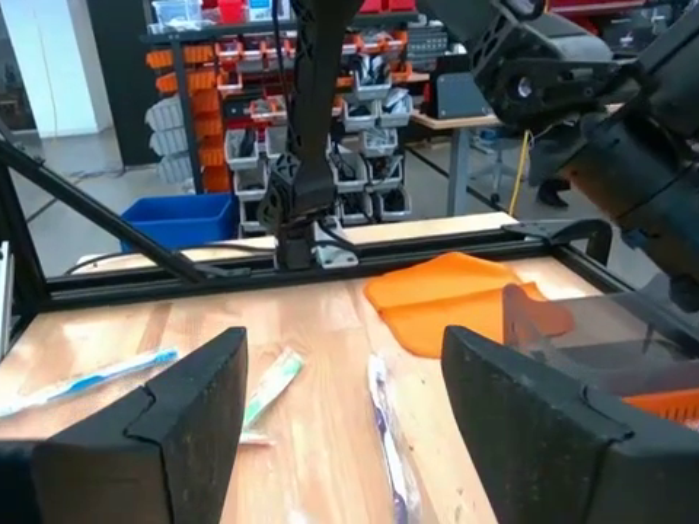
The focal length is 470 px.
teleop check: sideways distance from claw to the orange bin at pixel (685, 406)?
26.7 centimetres right or so.
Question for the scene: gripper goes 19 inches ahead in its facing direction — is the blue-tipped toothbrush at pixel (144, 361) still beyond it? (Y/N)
N
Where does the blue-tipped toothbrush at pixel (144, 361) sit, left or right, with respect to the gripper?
Going by the photo, left.
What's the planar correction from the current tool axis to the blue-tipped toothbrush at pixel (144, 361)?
The gripper should go 17.6 centimetres left and 22.1 centimetres down.
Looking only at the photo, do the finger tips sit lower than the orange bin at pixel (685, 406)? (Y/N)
N.
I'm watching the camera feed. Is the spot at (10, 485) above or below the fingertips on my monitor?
In the photo, the spot at (10, 485) is below the fingertips.
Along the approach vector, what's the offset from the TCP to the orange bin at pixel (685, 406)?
18.2 centimetres forward.
